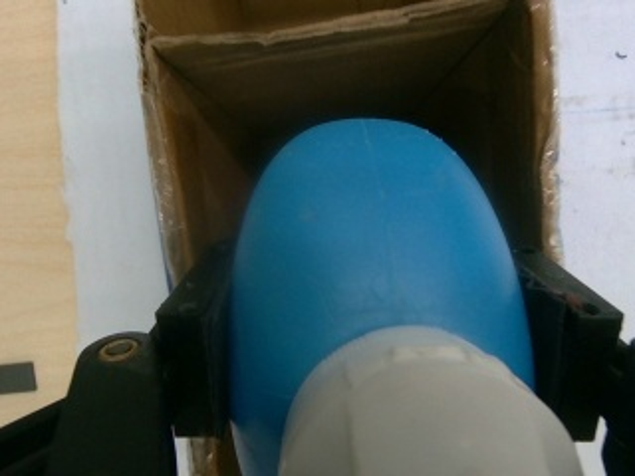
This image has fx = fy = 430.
Where in the image do you see a blue bottle, and how far from the camera (in centimeters)? (381, 248), 7.4 cm
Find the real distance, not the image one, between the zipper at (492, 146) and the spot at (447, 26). no zipper in this image
From the camera, how far is the spot at (512, 108)? 11.5 cm
